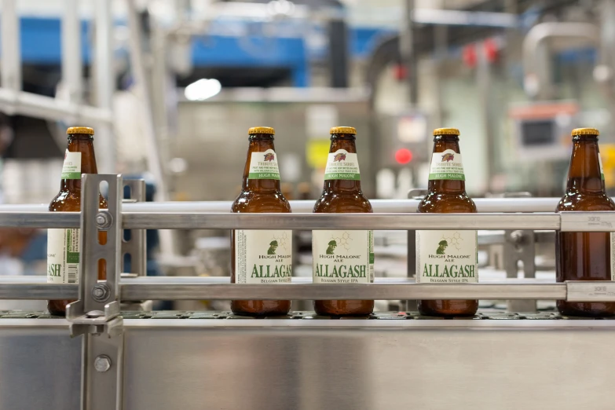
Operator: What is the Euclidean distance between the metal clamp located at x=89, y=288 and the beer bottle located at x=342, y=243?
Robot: roughly 29.0cm
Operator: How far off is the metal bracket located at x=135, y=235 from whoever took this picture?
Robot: Maybe 127.9cm.
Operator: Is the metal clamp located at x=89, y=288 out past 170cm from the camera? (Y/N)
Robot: N
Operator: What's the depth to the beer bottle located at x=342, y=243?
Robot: Roughly 108.0cm.
